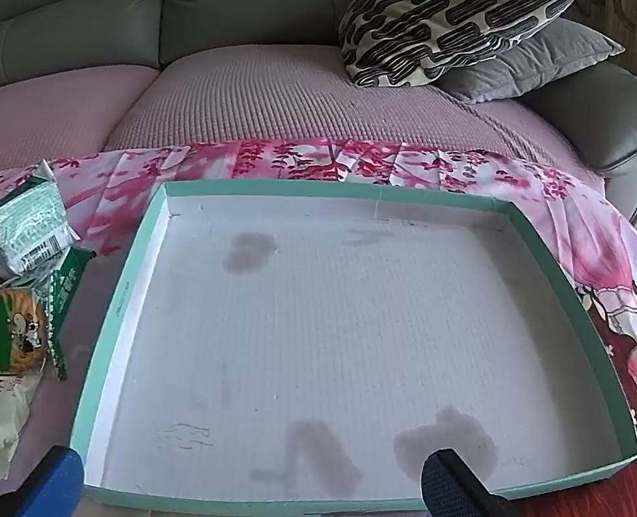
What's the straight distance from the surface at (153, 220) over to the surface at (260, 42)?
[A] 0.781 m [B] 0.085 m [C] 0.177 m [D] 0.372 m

[A]

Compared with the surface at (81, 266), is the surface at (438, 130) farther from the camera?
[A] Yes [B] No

[A]

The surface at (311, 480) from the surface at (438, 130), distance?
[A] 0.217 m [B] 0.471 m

[B]

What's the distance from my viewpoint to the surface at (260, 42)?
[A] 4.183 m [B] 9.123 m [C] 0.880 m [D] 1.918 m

[C]

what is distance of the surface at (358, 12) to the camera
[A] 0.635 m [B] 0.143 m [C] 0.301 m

[A]

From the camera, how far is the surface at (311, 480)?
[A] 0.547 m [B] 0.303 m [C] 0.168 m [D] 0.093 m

[C]

